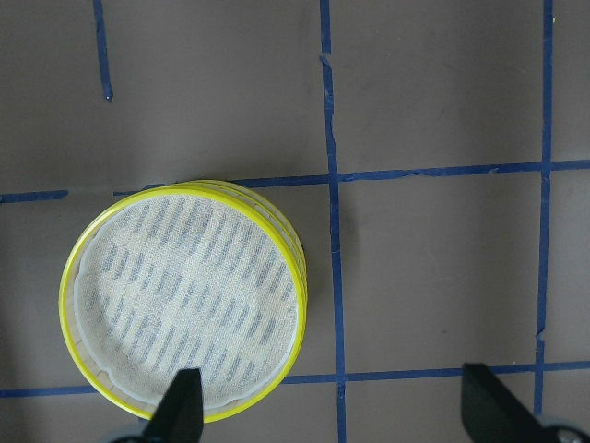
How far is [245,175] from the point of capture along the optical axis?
476mm

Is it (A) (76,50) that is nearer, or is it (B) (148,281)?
(B) (148,281)

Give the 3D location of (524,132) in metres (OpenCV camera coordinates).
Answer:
(0.245, -0.094, 0.465)

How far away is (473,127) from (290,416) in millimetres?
400

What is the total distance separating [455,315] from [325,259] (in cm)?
16.6

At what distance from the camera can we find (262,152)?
0.472 m

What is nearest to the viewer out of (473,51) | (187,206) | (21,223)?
(187,206)

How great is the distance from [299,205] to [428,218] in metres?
0.146

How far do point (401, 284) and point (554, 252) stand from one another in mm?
177

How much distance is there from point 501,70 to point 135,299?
0.445m

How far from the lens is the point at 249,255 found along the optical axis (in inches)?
15.86

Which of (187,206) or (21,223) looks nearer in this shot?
(187,206)

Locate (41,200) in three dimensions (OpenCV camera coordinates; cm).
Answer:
(-29.4, -2.0, 48.3)

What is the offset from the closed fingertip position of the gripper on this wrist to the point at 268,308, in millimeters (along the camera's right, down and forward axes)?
(-41, 26, 248)

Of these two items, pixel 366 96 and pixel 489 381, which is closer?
pixel 489 381

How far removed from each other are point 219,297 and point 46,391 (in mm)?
292

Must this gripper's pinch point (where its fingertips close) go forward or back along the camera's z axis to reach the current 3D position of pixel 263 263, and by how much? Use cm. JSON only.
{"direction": "forward", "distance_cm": 24.3}

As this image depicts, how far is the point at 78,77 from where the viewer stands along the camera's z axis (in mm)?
462

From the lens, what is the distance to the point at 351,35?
45.2 cm

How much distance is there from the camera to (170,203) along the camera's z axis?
39.4cm

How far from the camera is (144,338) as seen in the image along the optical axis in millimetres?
415

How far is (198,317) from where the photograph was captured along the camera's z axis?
1.358ft

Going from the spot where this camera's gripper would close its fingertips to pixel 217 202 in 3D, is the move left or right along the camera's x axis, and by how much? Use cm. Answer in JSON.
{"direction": "left", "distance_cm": 8.8}

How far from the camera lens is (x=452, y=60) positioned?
455mm

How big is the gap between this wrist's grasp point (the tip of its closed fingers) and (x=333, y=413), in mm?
403

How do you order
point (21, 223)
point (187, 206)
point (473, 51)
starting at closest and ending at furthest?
point (187, 206)
point (473, 51)
point (21, 223)

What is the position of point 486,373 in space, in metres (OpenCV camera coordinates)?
(0.060, 0.050, 0.137)
